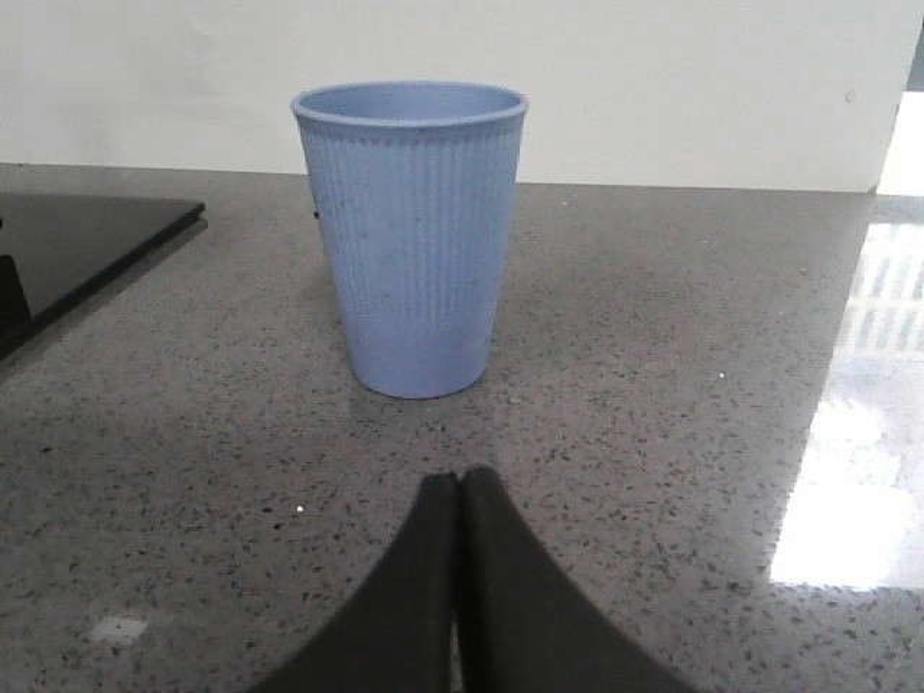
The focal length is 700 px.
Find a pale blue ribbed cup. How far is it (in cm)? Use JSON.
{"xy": [410, 238], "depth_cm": 23.3}
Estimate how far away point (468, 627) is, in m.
0.087
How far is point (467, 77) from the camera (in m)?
0.526
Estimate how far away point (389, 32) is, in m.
0.519
